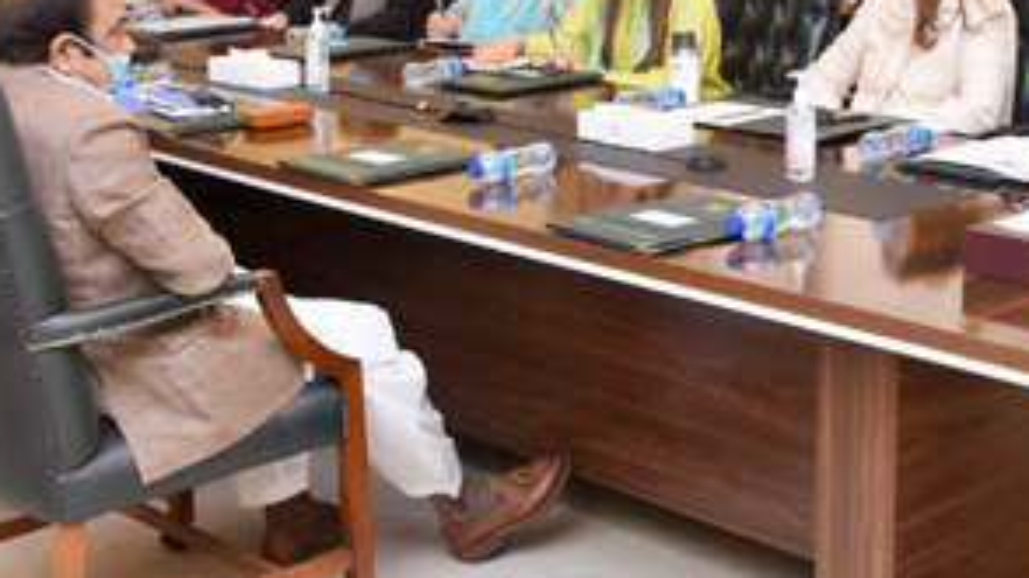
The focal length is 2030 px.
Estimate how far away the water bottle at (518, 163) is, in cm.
366.6
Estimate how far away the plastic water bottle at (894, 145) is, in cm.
392.8
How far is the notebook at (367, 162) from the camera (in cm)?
377.3
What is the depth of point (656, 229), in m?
3.201
